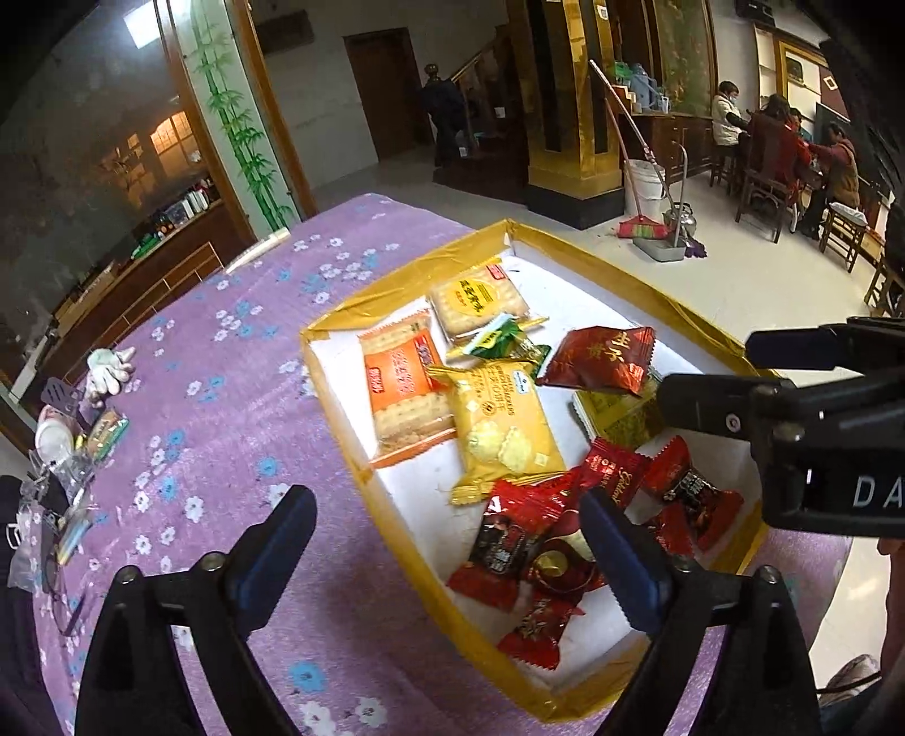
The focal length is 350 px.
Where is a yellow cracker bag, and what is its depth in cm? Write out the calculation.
Location: (501, 423)
Opposite edges: (484, 363), (507, 476)
Span in the image = √((507 - 484)² + (476 - 363)²) = 115 px
Actual span ≈ 6.5 cm
Distance = focal length · actual span / span in the image = 350 · 6.5 / 115 = 19.8 cm
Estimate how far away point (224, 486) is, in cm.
23.7
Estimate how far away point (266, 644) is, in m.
0.15
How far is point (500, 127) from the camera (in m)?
2.48
